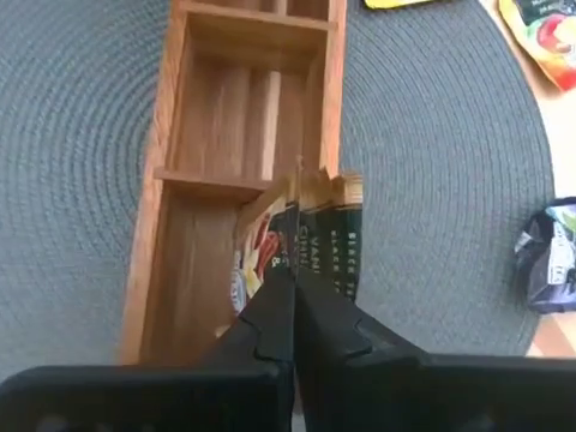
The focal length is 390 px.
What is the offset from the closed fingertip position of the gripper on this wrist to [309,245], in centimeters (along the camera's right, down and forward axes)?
(0.6, -0.9, 2.6)

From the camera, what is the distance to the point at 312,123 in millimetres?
185

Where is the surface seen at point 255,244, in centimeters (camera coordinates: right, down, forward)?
(-1.3, 1.1, 15.2)

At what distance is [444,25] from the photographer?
0.25m

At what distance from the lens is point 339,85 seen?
0.17m

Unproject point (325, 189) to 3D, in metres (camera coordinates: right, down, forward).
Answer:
(0.013, -0.009, 0.138)

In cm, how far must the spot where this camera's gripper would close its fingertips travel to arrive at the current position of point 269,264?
2.9

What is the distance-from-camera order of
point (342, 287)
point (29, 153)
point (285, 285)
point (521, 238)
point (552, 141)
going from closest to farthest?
point (285, 285) < point (342, 287) < point (29, 153) < point (521, 238) < point (552, 141)

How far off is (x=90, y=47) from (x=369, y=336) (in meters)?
0.22

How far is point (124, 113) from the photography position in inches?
7.98

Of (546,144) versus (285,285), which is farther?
(546,144)

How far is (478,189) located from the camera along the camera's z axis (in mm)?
231

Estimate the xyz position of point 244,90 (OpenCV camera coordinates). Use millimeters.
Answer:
(-24, -67, 208)

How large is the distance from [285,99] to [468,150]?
0.366 feet

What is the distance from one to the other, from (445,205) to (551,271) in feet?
0.20

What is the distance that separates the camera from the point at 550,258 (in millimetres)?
208

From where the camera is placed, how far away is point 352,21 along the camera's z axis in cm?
23.7

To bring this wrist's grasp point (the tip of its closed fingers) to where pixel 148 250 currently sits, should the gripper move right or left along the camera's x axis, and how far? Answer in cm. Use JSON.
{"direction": "left", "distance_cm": 5.5}

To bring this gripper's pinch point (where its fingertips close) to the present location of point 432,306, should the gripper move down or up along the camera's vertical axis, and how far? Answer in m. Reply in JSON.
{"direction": "down", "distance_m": 0.029}

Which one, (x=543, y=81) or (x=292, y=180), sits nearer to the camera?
(x=292, y=180)

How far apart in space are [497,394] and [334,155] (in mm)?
137

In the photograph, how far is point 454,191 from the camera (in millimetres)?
229

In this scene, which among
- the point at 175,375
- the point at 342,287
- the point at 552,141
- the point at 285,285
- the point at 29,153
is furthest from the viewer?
the point at 552,141

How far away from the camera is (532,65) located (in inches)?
10.04

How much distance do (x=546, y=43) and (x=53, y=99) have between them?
0.965 ft

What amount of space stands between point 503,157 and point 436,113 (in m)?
0.05

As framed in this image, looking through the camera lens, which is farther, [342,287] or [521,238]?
[521,238]
